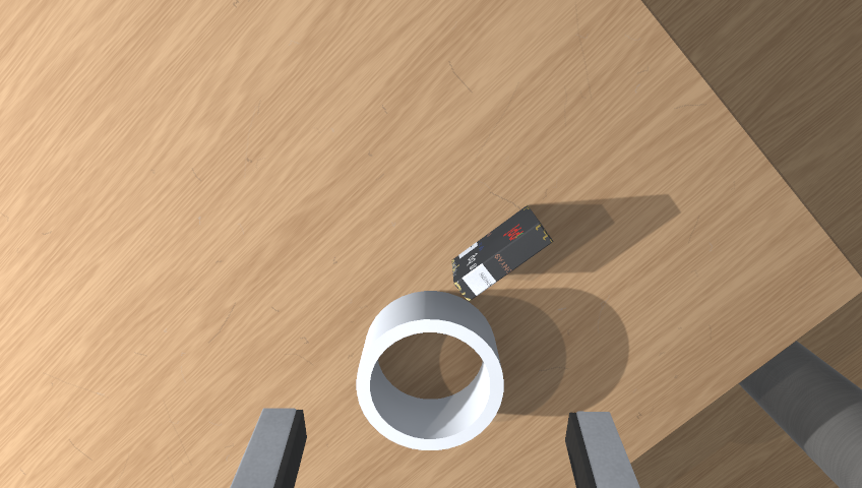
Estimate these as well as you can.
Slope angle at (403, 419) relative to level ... 90°
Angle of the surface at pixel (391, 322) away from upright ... 0°
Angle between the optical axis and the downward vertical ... 17°
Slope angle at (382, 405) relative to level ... 90°
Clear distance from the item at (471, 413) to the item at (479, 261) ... 15 mm
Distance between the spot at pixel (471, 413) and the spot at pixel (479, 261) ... 107 mm
